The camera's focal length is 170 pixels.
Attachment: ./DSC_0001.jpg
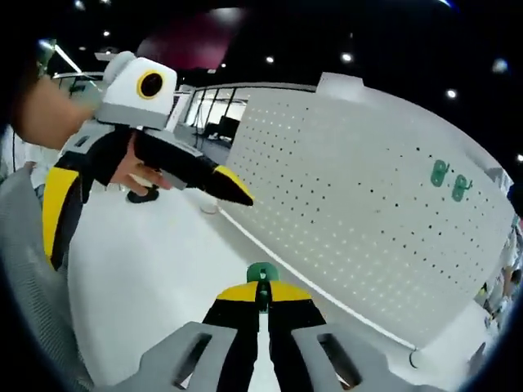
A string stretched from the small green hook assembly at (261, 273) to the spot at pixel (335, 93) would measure 291.1 cm.
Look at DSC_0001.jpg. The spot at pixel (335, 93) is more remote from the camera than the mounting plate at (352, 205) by 188.0 cm.
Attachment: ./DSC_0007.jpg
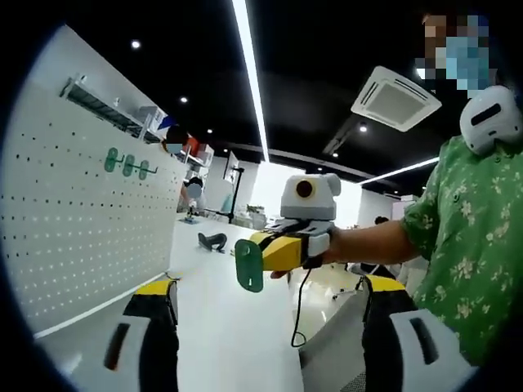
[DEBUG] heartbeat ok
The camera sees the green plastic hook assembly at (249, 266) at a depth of 11.7 cm.
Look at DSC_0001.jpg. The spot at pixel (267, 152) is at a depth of 38.6 cm.
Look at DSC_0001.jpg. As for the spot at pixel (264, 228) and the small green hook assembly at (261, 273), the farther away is the spot at pixel (264, 228).
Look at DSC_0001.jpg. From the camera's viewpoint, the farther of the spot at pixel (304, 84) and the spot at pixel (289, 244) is the spot at pixel (304, 84).
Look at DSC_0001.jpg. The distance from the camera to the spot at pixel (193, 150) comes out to 15.7 cm.
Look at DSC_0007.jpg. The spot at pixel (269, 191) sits 584.4 cm from the camera.
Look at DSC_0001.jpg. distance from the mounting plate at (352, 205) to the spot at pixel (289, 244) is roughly 15.9 cm
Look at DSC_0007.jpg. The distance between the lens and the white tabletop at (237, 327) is 32.5 cm.
